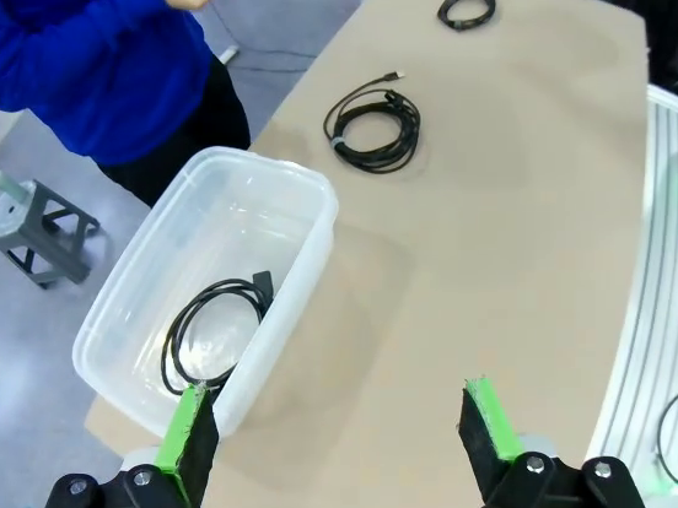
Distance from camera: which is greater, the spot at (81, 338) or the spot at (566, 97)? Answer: The spot at (566, 97) sits farther back.
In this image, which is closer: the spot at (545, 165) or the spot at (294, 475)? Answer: The nearer one is the spot at (294, 475).
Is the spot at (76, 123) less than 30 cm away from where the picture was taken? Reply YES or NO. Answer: NO
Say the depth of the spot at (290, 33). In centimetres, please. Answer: Looks like 229.3 cm.
